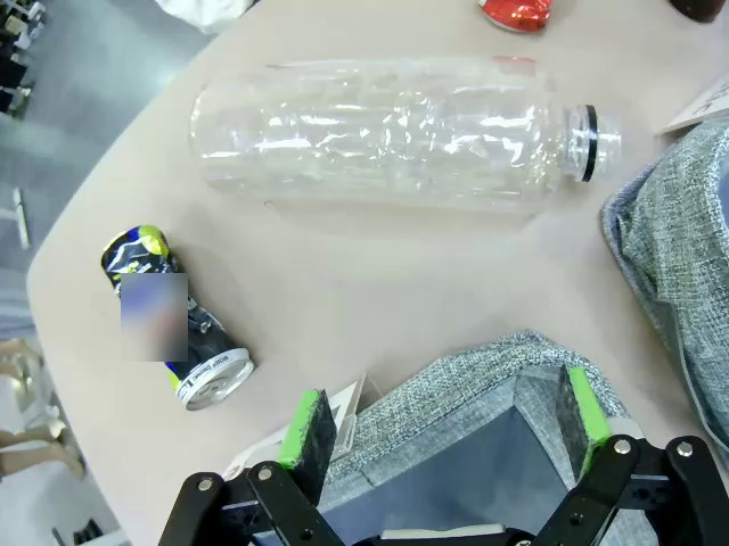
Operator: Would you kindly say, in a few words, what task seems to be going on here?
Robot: Sorting empty drink containers, apparently into fabric bins
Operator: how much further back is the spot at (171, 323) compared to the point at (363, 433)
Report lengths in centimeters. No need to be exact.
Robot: about 5 cm
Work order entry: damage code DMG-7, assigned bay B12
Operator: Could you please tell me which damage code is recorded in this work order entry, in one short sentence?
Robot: The recorded damage code is DMG-7.
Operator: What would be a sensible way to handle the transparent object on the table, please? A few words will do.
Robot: Grip it gently to avoid crushing
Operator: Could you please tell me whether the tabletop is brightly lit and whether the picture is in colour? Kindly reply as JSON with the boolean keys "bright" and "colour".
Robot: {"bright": true, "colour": true}
